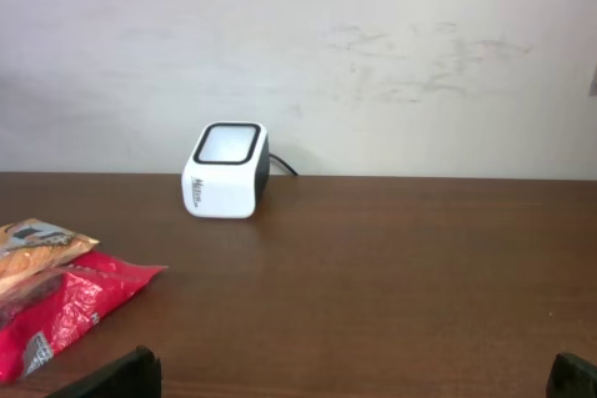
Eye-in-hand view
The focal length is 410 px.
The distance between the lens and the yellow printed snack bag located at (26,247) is 36.6 centimeters.
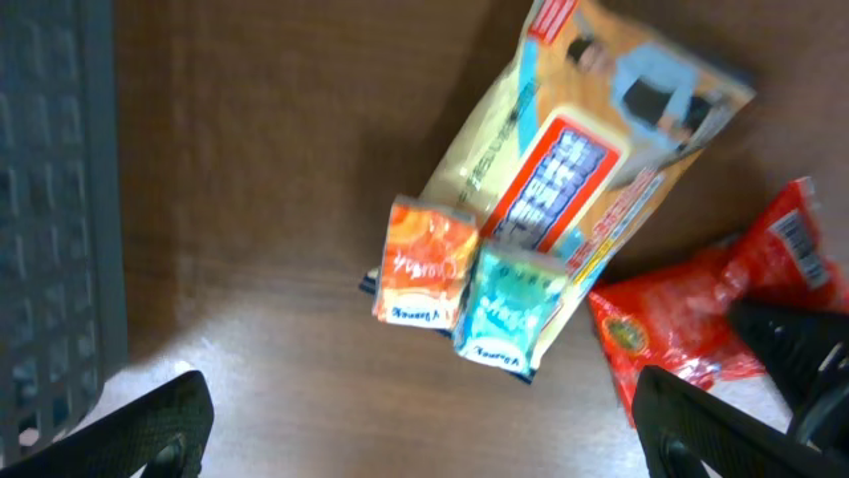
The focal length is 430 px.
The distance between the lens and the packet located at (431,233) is 24.9 centimeters.
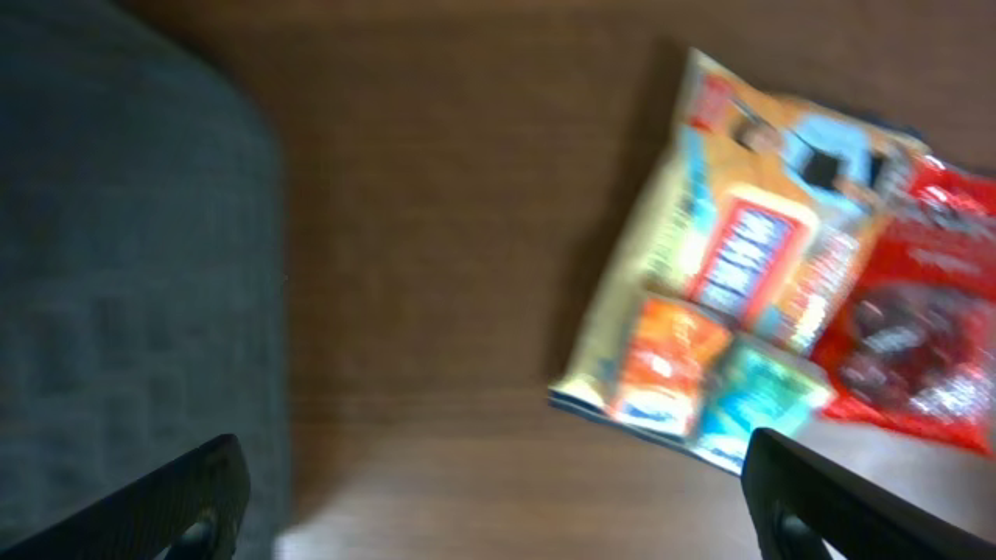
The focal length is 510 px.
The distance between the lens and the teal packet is 26.9 centimeters.
